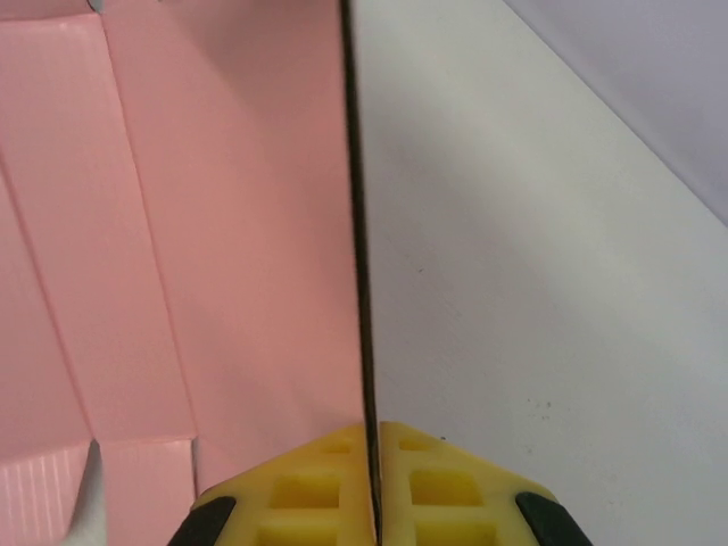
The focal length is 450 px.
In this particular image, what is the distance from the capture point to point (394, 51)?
325mm

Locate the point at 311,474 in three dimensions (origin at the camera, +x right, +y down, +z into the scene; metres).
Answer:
(-0.009, 0.033, 0.072)

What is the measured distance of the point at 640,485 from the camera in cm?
25.9

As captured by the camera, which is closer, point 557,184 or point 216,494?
point 216,494

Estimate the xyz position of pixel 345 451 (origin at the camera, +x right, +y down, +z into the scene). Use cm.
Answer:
(-0.4, 3.2, 8.0)

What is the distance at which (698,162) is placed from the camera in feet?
1.25

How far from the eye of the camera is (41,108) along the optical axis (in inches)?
3.87

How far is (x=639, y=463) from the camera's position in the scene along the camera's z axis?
10.40 inches

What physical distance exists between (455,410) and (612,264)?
170 mm

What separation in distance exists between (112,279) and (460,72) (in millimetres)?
308

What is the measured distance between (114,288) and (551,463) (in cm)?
23.7

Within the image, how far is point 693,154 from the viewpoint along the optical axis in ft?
1.25

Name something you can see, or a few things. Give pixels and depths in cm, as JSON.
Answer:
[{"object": "bare table", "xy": [523, 296], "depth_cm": 28.1}, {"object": "pink paper", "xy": [216, 228], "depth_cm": 12.0}]

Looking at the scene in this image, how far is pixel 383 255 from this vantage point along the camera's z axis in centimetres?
25.9

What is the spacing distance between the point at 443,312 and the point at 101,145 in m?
0.20

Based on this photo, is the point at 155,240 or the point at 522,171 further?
the point at 522,171

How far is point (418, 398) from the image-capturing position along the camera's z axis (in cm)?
23.5

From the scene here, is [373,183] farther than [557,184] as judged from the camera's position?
No
